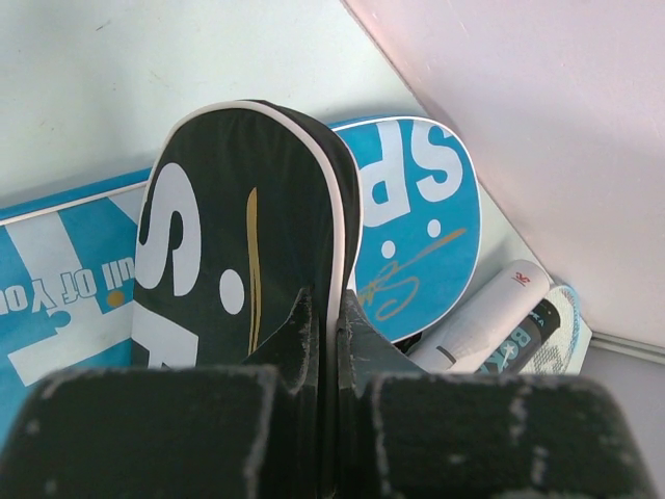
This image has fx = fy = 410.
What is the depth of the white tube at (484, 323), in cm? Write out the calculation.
True span ~ 6.1 cm
Edge pixels: (467, 303), (501, 342)
Span in pixels = sqrt((501 - 467)**2 + (342 - 303)**2) = 52 px
Depth = focal length * true span / span in pixels = 410 * 6.1 / 52 = 48.1 cm
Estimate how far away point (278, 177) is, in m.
0.153
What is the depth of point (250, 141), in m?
0.163
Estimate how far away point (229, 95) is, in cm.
32.4
